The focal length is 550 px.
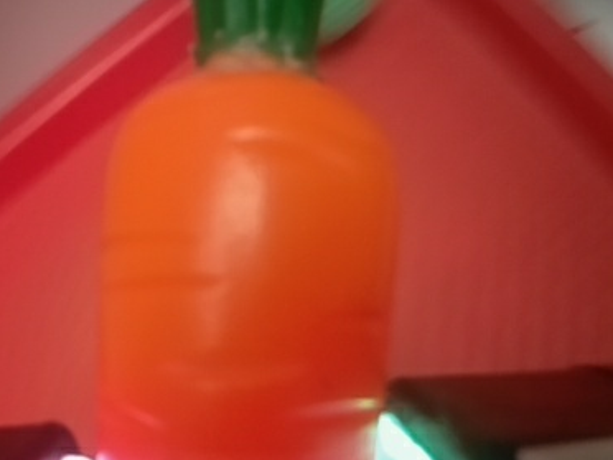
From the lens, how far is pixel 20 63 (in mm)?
178

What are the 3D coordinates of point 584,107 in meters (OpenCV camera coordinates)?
(0.091, -0.040, 0.189)

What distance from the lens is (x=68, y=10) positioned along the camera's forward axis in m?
0.18

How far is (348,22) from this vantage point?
0.593 feet

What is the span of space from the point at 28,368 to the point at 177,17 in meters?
0.13

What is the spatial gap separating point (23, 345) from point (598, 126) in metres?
0.21

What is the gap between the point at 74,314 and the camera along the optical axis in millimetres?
178

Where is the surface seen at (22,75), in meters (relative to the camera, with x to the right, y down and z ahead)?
(-0.097, -0.054, 0.178)

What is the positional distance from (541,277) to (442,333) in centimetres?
3.8

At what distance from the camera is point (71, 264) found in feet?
0.59

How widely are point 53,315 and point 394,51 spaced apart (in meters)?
0.15

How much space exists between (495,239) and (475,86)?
53mm

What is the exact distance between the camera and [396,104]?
19.3 cm

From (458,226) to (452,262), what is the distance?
0.041 ft

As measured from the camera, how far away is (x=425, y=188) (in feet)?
0.62

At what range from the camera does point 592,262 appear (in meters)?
0.19

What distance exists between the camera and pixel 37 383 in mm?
173

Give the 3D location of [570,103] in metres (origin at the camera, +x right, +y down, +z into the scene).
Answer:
(0.088, -0.042, 0.191)
